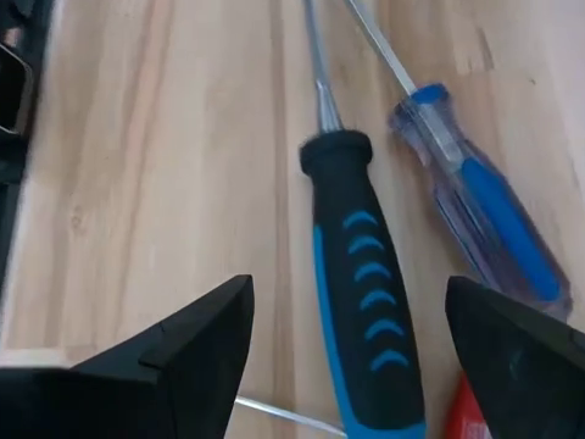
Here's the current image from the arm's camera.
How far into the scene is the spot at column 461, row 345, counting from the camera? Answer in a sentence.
It's about 3.7 inches away.
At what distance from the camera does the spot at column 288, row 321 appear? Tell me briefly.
Looks like 6.7 inches.
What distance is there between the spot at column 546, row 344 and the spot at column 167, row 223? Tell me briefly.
~6.5 inches
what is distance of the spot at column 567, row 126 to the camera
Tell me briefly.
About 6.9 inches from the camera.
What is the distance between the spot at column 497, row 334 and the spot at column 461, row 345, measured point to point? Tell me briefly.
Close to 0.7 inches.
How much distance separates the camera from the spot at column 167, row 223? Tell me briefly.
About 7.6 inches from the camera.
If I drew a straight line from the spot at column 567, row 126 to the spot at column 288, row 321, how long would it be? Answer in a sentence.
I'd say 6.2 inches.
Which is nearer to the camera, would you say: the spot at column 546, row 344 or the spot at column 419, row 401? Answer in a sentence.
It looks like the spot at column 546, row 344 is nearer.
